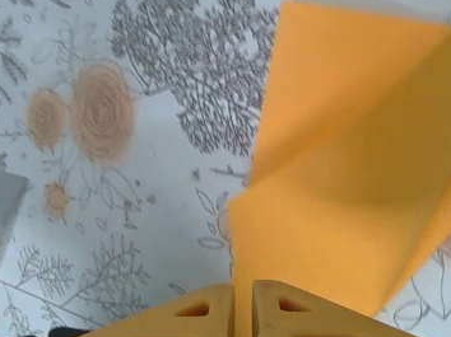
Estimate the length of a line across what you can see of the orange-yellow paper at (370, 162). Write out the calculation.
Actual size ~ 6.7 cm
Endpoints: (270, 72), (449, 233)
Size in pixels = sqrt((449 - 270)**2 + (233 - 72)**2) = 241 px
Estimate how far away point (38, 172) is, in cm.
24.0
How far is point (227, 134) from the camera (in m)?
0.168
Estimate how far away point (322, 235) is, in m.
0.129
